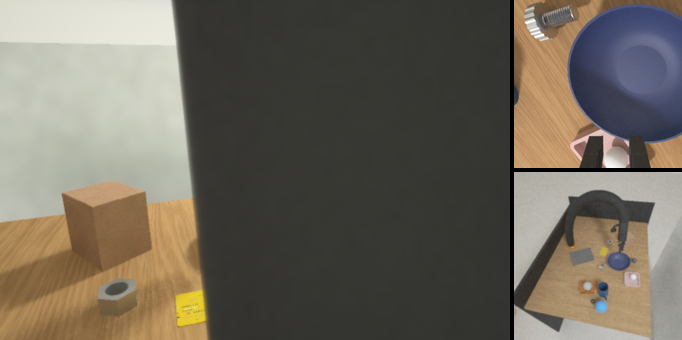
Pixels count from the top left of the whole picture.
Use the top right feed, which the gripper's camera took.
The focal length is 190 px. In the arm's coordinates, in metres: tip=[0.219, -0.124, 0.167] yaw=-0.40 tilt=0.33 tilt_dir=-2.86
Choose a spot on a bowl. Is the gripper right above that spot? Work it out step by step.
Bowl: pixel (641, 73)
Where the gripper would land: (644, 72)
Error right in the image ≈ -0.004 m
Error up in the image ≈ -0.003 m
Image right, in the arm's axes = (cos(yaw), sin(yaw)) = (cos(-0.40), sin(-0.40)) = (0.921, -0.389)
Image up, in the arm's axes = (-sin(yaw), cos(yaw)) = (0.389, 0.921)
Move = error right × image right + error up × image up = -0.004 × (0.921, -0.389) + (-0.003) × (0.389, 0.921) = (-0.005, -0.001) m
Target = tip + move = (0.219, -0.124) + (-0.005, -0.001) = (0.214, -0.125) m
Length of the move = √((-0.005)² + (-0.001)²) = 0.005 m
Lined up (within 0.02 m)? 0.005 < 0.02, so yes
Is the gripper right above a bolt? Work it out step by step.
Bolt: pixel (547, 20)
Where the gripper would land: (644, 72)
Error right in the image ≈ -0.123 m
Error up in the image ≈ 0.067 m
Image right, in the arm's axes = (cos(yaw), sin(yaw)) = (cos(-0.40), sin(-0.40)) = (0.921, -0.389)
Image up, in the arm's axes = (-sin(yaw), cos(yaw)) = (0.389, 0.921)
Move = error right × image right + error up × image up = -0.123 × (0.921, -0.389) + 0.067 × (0.389, 0.921) = (-0.087, 0.110) m
Target = tip + move = (0.219, -0.124) + (-0.087, 0.110) = (0.132, -0.014) m
Length of the move = √((-0.087)² + 0.110²) = 0.140 m
Lined up (within 0.02 m)? 0.140 ≥ 0.02, so no
